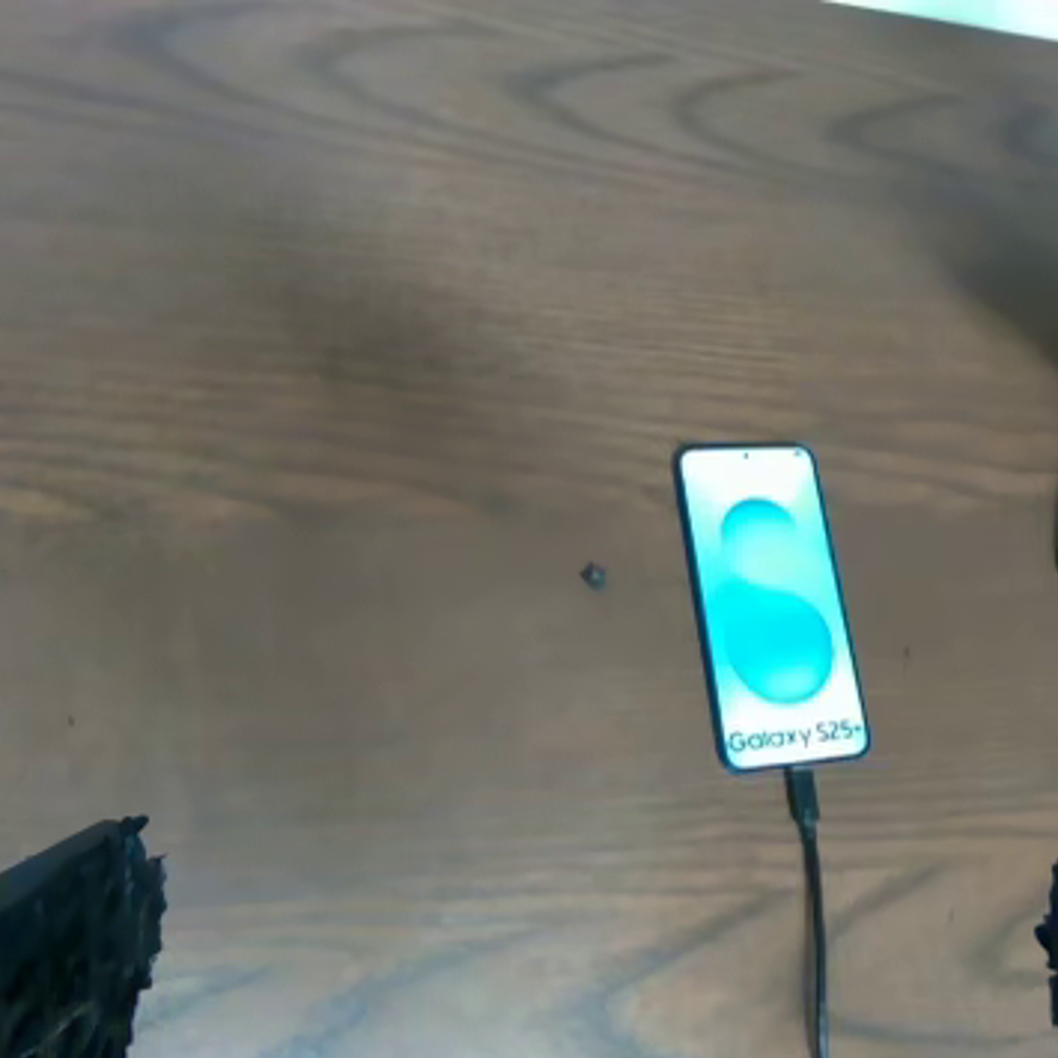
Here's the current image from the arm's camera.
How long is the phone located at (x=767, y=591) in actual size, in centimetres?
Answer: 15.8cm
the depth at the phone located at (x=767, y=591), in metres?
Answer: 0.472m
